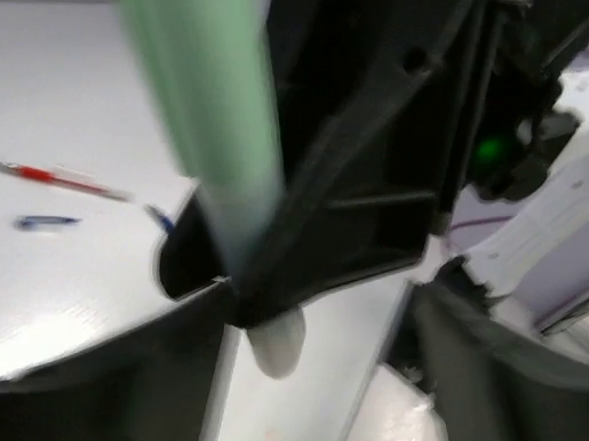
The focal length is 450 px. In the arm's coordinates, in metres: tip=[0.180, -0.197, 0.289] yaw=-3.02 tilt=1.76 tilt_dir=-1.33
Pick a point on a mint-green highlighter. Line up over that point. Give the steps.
Mint-green highlighter: at (190, 10)
Going straight down, the gripper lands at: (324, 289)
Offset right in the picture ≈ -0.064 m
Offset up in the picture ≈ -0.025 m, ignoring height (the point only appears above the landing spot because of the viewpoint)
Picture right, in the arm's axes = (cos(yaw), sin(yaw)) = (cos(-3.02), sin(-3.02)) = (-0.993, -0.121)
Picture up, in the arm's axes = (-sin(yaw), cos(yaw)) = (0.121, -0.993)
Move = offset right × picture right + offset up × picture up = -0.064 × (-0.993, -0.121) + (-0.025) × (0.121, -0.993) = (0.061, 0.033) m
Target = tip + move = (0.180, -0.197) + (0.061, 0.033) = (0.241, -0.164) m
Length of the move = √(0.061² + 0.033²) = 0.069 m
Lined up before the move (within 0.02 m)? 0.069 ≥ 0.02, so no
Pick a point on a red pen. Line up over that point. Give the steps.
Red pen: at (24, 171)
Going straight down, the gripper lands at: (324, 289)
Offset right in the picture ≈ -0.205 m
Offset up in the picture ≈ 0.286 m
Picture right, in the arm's axes = (cos(yaw), sin(yaw)) = (cos(-3.02), sin(-3.02)) = (-0.993, -0.121)
Picture up, in the arm's axes = (-sin(yaw), cos(yaw)) = (0.121, -0.993)
Move = offset right × picture right + offset up × picture up = -0.205 × (-0.993, -0.121) + 0.286 × (0.121, -0.993) = (0.238, -0.259) m
Target = tip + move = (0.180, -0.197) + (0.238, -0.259) = (0.418, -0.456) m
Length of the move = √(0.238² + (-0.259)²) = 0.352 m
Lined up before the move (within 0.02 m)? 0.352 ≥ 0.02, so no
